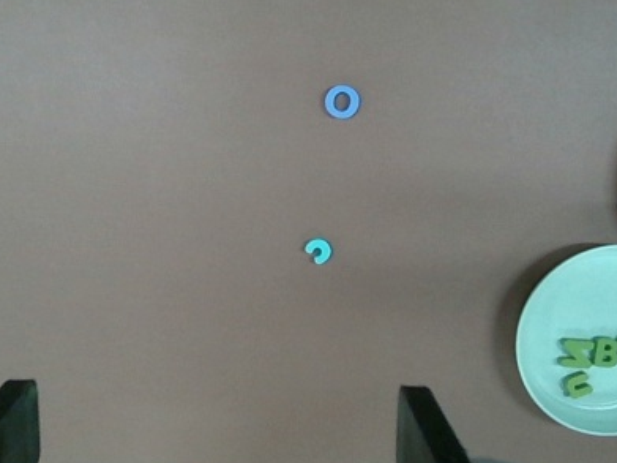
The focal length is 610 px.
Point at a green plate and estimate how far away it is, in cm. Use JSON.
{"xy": [611, 291], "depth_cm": 62.5}
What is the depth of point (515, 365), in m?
0.640
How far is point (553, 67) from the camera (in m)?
0.605
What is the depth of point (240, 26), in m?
0.601
